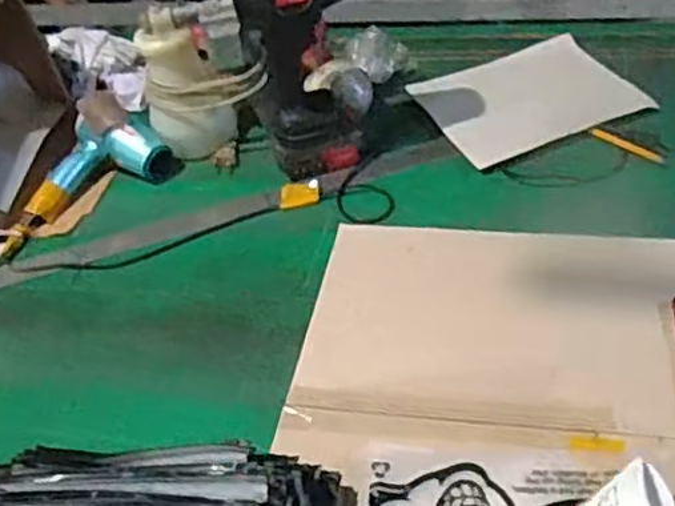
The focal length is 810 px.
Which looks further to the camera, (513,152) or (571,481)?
(513,152)

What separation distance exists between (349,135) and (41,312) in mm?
421

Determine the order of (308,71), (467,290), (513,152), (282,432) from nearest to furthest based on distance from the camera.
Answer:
(282,432) < (467,290) < (513,152) < (308,71)

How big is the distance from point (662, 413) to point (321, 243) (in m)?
0.425

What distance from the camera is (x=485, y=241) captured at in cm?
91.7

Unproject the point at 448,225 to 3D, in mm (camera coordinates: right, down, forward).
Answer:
(130, -32, 953)

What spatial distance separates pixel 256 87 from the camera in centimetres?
108.1

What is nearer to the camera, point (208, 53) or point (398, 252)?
point (398, 252)

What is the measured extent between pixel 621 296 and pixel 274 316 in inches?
14.30

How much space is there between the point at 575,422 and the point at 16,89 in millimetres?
857

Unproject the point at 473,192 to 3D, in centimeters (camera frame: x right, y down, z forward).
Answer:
(16.4, -7.3, 97.9)

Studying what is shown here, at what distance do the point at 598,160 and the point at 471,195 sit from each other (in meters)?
0.165

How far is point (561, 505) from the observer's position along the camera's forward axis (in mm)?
664

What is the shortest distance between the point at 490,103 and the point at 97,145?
52.2cm

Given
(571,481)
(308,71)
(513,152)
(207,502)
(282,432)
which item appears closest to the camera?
(207,502)

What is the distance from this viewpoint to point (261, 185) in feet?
3.486

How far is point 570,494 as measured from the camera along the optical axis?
0.668 m

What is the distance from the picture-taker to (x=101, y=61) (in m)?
1.274

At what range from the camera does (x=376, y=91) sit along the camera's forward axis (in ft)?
3.746

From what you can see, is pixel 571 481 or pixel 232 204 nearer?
pixel 571 481

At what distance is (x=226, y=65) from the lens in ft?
3.479

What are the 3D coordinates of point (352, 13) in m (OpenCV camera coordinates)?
(0.022, -0.362, 1.233)

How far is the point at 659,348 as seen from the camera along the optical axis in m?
0.767
